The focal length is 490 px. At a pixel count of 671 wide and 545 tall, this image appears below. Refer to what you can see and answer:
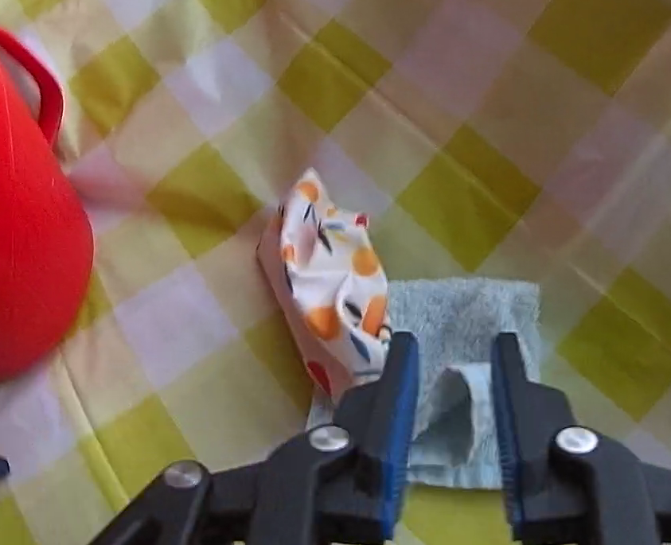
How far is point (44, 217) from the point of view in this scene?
20.3 cm

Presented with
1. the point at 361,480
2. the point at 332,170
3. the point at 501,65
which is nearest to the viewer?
the point at 361,480

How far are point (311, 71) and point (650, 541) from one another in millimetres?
288

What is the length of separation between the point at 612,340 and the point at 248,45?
0.913ft

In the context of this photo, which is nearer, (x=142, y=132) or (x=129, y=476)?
(x=129, y=476)

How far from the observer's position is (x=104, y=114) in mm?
288

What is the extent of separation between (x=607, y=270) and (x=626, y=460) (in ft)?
0.51

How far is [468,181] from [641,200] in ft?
0.29

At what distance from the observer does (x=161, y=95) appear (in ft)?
0.95

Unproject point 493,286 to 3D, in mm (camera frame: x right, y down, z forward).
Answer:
(75, 7, 224)

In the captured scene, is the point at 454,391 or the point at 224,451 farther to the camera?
the point at 224,451

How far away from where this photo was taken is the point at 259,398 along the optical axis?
0.23m

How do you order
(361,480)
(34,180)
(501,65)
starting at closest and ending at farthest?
(361,480)
(34,180)
(501,65)

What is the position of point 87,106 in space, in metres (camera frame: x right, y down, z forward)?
(-0.173, -0.102, 0.286)

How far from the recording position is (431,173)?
0.25m

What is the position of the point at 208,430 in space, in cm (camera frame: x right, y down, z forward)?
(-6.4, 7.6, 22.4)

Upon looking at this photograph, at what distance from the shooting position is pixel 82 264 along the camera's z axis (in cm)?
23.9

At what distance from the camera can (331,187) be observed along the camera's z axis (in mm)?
271

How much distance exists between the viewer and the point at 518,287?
221 millimetres

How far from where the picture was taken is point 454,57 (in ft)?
0.78

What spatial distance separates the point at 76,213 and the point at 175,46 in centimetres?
13.3

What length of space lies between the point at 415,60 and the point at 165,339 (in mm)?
204

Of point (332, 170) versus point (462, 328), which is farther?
point (332, 170)
